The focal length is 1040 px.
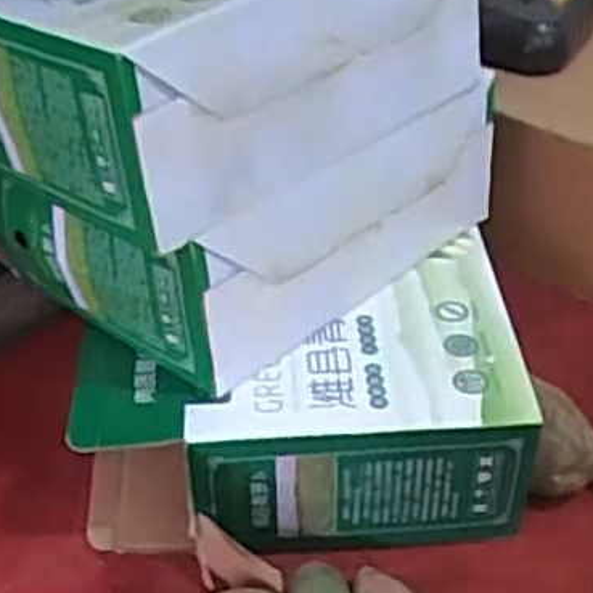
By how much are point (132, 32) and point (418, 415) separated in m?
0.346

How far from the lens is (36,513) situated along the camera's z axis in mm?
861

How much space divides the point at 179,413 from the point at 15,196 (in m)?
0.222

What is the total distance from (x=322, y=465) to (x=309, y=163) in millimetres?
230

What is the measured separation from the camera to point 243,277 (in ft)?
2.571

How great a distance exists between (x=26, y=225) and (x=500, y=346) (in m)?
0.403

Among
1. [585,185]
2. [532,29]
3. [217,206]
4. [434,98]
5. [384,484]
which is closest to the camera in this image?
[217,206]

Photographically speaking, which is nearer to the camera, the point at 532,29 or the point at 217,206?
the point at 217,206

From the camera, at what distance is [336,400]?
814mm

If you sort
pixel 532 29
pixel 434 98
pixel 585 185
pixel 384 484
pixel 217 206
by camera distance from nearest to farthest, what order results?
1. pixel 217 206
2. pixel 384 484
3. pixel 434 98
4. pixel 585 185
5. pixel 532 29

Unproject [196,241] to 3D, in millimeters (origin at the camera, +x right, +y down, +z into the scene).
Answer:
(-70, -38, 740)

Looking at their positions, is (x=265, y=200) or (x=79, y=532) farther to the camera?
(x=79, y=532)

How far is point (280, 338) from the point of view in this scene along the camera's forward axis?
0.879 m

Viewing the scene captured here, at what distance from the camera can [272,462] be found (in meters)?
0.785

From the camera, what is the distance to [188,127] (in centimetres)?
69.2

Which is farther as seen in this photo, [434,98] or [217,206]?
[434,98]

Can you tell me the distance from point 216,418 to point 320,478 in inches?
3.67

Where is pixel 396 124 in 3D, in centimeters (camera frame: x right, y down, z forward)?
(8.1, -13.8, 86.5)

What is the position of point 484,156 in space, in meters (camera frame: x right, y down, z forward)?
(0.173, -0.128, 0.981)

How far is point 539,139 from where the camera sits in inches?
43.40

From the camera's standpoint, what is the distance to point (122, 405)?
825mm

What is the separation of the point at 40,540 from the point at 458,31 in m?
0.551

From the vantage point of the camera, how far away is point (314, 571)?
2.547ft
